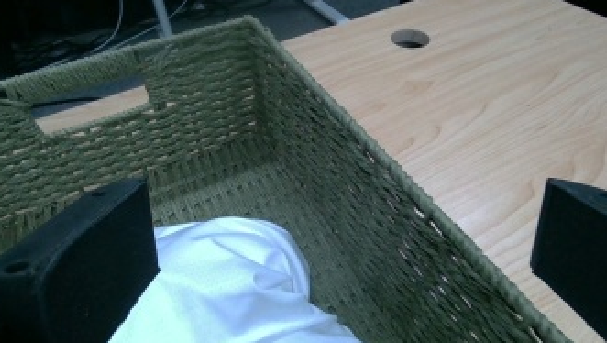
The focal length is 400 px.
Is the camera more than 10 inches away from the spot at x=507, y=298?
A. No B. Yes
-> A
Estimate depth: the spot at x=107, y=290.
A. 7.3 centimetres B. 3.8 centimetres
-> A
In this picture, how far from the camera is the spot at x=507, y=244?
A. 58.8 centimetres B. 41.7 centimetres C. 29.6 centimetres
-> C
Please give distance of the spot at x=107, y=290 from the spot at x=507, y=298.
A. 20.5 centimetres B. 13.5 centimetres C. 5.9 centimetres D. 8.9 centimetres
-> B
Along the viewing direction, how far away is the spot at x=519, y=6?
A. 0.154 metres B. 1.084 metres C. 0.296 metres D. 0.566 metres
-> D
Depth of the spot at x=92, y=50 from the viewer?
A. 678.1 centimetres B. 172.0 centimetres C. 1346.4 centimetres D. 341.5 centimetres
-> B
